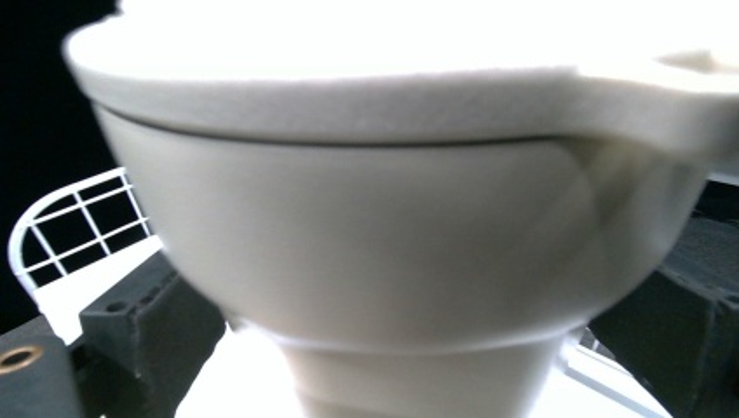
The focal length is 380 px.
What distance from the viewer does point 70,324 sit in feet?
0.651

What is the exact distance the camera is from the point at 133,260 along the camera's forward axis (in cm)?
24.7

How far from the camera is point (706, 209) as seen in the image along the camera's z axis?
5.547 ft

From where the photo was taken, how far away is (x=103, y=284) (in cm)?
22.7

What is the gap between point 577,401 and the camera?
149 millimetres
